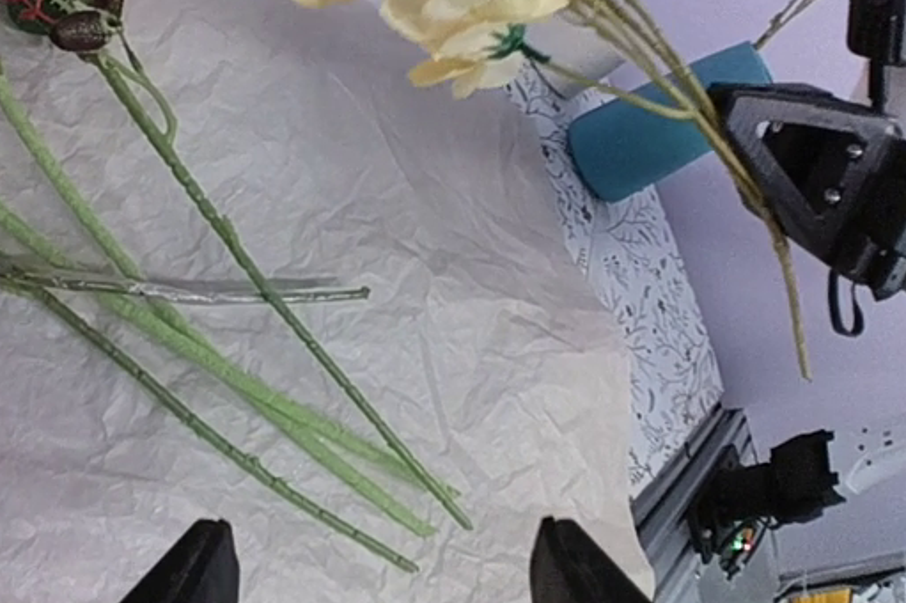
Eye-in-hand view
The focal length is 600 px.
The stem @ <101, 62> left or right of gripper?
Answer: Left.
Picture the camera frozen in place: which way must the paper @ <7, 479> move to reach the horizontal centre of the image?
Answer: Right.
Tell me if the paper @ <7, 479> is up or down from the stem @ <101, 62> in this photo.
Answer: Down.
Picture the gripper moving 2 cm forward the way it points: would its fingertips end up past the paper @ <7, 479>? True or false?
Answer: False.
